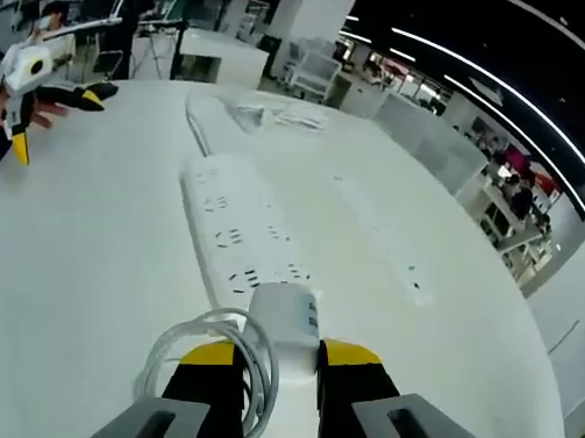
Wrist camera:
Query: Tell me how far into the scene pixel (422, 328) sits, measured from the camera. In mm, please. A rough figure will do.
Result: I'd say 255 millimeters.
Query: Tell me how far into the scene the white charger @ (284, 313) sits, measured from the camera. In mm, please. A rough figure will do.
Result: I'd say 114 millimeters.
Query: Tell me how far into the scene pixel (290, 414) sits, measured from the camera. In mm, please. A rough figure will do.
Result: I'd say 143 millimeters.
